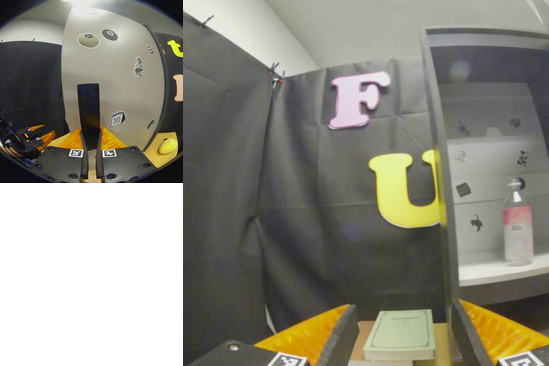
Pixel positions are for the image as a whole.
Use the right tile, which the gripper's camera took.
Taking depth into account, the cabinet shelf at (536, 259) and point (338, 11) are 2763 millimetres apart.
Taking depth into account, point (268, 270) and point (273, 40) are 2211 millimetres apart.
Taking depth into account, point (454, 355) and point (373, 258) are 565 millimetres apart.
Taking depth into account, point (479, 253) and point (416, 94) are 835 millimetres apart.
